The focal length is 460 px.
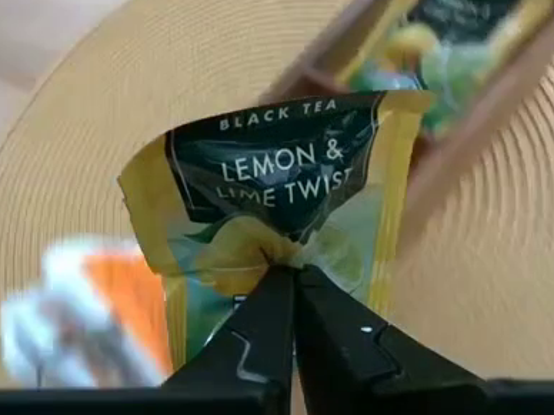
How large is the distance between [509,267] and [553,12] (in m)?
0.105

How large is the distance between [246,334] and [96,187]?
22.0 centimetres

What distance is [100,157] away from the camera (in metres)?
0.273

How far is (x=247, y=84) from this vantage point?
27.4 centimetres

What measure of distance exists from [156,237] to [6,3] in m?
0.353

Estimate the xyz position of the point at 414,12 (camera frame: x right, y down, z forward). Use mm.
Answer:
(61, -87, 211)

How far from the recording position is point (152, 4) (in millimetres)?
321

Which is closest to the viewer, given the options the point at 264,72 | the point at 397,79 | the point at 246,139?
the point at 246,139

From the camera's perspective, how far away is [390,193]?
113 mm

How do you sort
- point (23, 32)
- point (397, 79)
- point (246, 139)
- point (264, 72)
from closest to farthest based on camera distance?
point (246, 139) → point (397, 79) → point (264, 72) → point (23, 32)

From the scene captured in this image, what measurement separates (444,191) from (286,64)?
0.120 meters

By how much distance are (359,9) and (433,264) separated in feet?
0.404

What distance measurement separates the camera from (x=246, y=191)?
10.5 cm

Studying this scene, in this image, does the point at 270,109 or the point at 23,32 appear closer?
the point at 270,109

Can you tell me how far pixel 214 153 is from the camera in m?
0.103

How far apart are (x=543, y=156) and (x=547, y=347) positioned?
0.285 feet

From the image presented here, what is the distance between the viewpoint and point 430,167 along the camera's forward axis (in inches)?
7.29

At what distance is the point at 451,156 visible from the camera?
189mm

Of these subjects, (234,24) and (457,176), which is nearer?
(457,176)

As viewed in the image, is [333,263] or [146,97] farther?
[146,97]

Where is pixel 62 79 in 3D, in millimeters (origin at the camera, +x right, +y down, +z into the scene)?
(-145, -87, 309)

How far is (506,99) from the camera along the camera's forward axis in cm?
20.4

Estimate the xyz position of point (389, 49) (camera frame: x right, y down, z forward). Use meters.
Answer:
(0.050, -0.071, 0.212)
